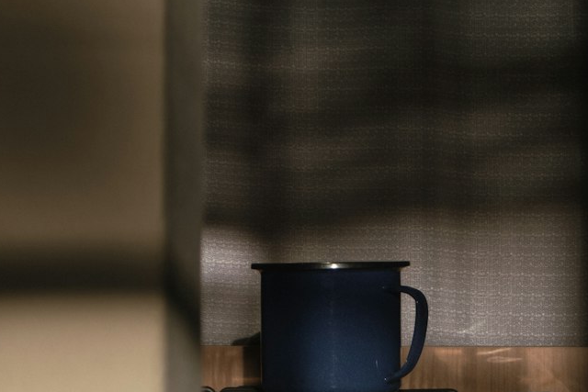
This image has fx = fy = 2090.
The spot at pixel 343,18 and the blue enamel mug at 334,329: which of them is farther from the lens? Reply in plain English. Answer: The spot at pixel 343,18 is the farther one.
Under 0.5 meters from the camera, the spot at pixel 135,206? Yes or no? Answer: no
I want to know how far the spot at pixel 312,184 is from the camera. Reply in plain English. Answer: Approximately 1.94 meters.
is the spot at pixel 220,112 closer than 0.9 meters to the camera
Yes or no? Answer: no
Tell me how far it is between the spot at pixel 312,184 and the blue enamel mug at 334,329. Reply in plain English. Answer: Around 0.31 meters, point to point.
